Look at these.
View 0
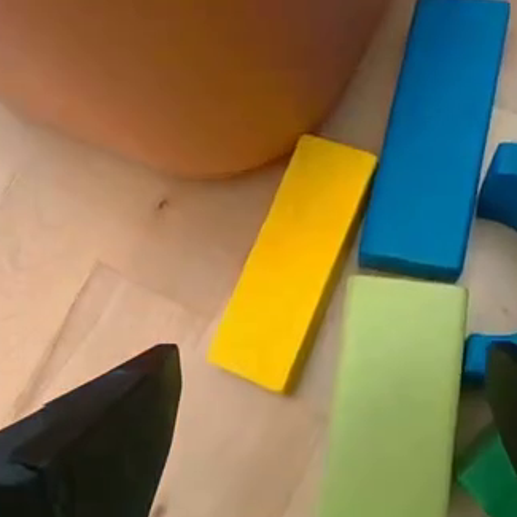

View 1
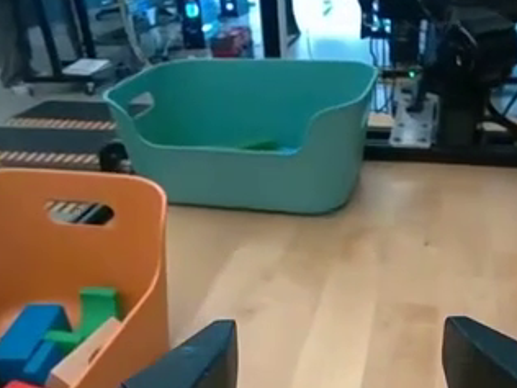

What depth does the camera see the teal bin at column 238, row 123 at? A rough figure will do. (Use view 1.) Around 69 cm
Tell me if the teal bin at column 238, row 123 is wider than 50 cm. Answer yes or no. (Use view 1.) No
